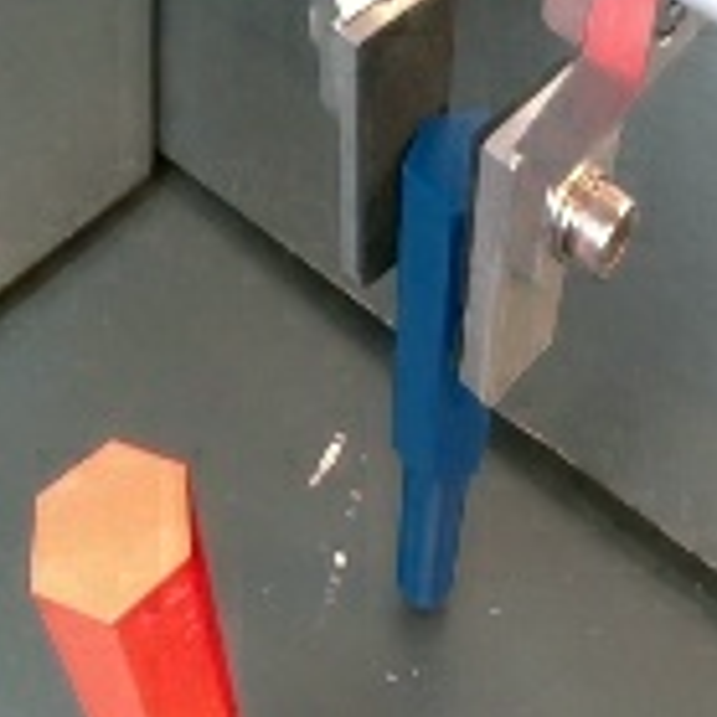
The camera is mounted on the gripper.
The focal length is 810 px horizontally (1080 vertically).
Prompt: Would pixel (260, 85) be more than 40 cm from the camera in this shot? (yes/no)
Response: no

Prompt: What distance is there between pixel (193, 353) and pixel (637, 714)?
Response: 15.9 cm

Prompt: How far away does pixel (528, 384) sit from the point where this was shot?
Response: 23.8 cm

Prompt: Which would the camera see as farther away: pixel (637, 714) or pixel (54, 554)?
Response: pixel (637, 714)

Prompt: Depth ordering question: pixel (322, 141) in front of pixel (404, 626) relative to the camera? (yes/no)
Response: no

